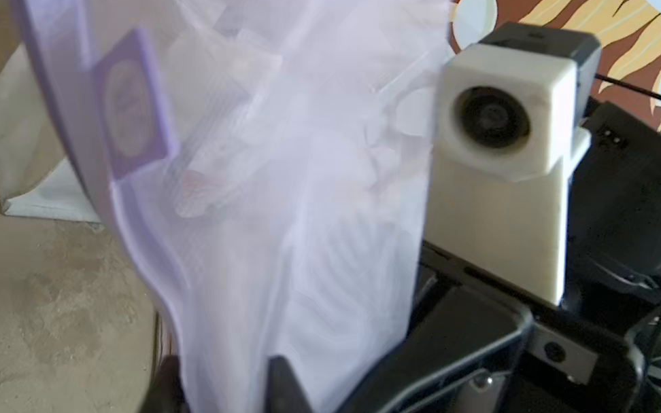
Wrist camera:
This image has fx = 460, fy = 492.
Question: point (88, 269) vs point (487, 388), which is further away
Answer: point (88, 269)

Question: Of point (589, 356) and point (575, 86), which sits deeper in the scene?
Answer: point (589, 356)

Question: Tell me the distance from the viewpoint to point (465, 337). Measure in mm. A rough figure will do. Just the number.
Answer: 150

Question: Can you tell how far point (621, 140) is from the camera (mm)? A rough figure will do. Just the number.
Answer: 221

